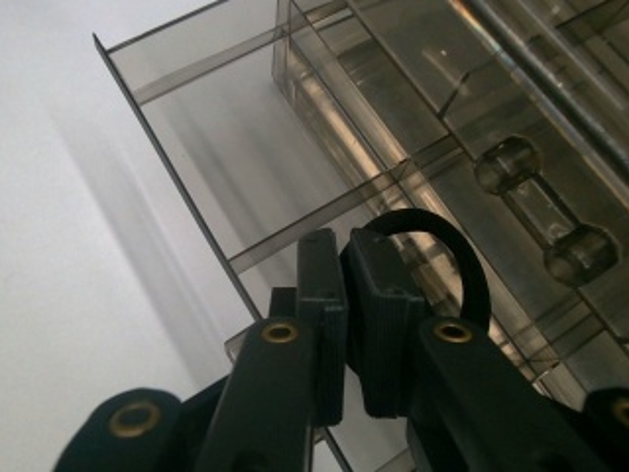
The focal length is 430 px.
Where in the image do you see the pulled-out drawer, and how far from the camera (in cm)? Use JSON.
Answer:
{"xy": [215, 128], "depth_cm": 19.0}

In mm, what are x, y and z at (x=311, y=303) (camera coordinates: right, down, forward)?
(-1, 12, 76)

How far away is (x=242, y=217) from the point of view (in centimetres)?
17.7

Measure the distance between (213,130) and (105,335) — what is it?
9.6 centimetres

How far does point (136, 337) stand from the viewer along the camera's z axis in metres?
0.156

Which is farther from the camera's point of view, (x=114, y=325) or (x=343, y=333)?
(x=114, y=325)

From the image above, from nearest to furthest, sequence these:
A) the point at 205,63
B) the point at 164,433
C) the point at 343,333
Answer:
the point at 164,433
the point at 343,333
the point at 205,63

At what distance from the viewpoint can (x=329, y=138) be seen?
0.180m

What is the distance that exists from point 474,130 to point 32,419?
168 mm

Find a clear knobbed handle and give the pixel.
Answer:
(531,209)

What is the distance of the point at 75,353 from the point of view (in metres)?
0.152

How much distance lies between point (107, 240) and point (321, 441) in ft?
0.366

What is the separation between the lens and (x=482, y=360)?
62 millimetres

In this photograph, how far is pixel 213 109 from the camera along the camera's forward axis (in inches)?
7.59

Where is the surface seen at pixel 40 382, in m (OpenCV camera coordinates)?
(-0.097, 0.052, 0.148)

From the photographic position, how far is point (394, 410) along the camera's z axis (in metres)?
0.077

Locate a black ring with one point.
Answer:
(462, 258)

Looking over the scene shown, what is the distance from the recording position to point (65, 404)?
146mm

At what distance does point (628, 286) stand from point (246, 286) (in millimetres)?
120

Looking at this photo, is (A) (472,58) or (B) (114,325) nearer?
(A) (472,58)
